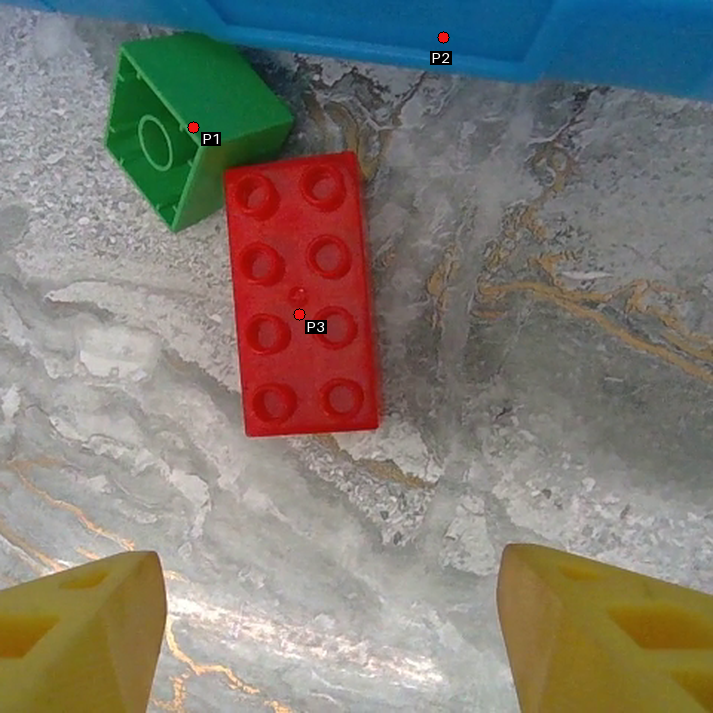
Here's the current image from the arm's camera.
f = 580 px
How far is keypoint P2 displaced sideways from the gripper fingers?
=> Right by 0.022m
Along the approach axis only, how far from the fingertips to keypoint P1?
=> 0.065m
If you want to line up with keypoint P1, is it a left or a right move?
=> Left
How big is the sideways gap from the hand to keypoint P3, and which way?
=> Left by 0.007m
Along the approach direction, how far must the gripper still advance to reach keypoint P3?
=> 0.056m
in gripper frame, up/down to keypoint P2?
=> Up by 0.080m
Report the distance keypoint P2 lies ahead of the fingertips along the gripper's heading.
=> 0.059m
